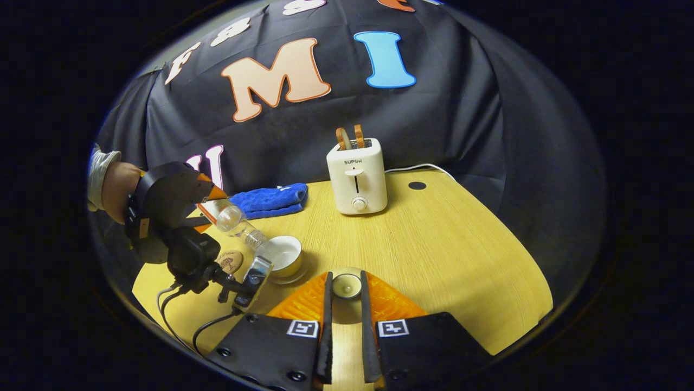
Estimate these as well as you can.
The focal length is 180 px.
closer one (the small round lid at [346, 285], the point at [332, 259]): small round lid at [346, 285]
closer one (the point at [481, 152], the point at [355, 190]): point at [355, 190]
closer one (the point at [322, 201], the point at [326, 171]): point at [322, 201]
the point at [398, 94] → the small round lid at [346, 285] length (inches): 24.0
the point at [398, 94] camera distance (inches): 18.2
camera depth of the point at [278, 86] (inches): 17.9
